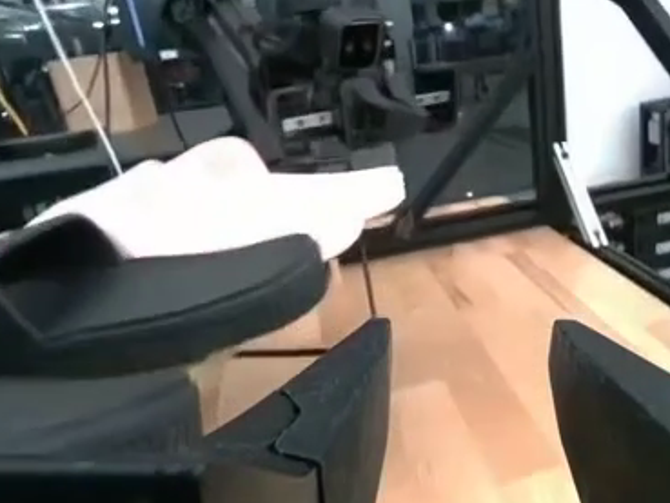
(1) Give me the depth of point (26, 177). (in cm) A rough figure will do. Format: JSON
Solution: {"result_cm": 109}
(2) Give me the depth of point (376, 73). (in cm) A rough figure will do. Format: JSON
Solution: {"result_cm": 53}
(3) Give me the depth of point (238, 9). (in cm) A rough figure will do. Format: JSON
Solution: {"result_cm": 70}
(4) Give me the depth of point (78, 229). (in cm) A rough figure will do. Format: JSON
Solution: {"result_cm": 33}
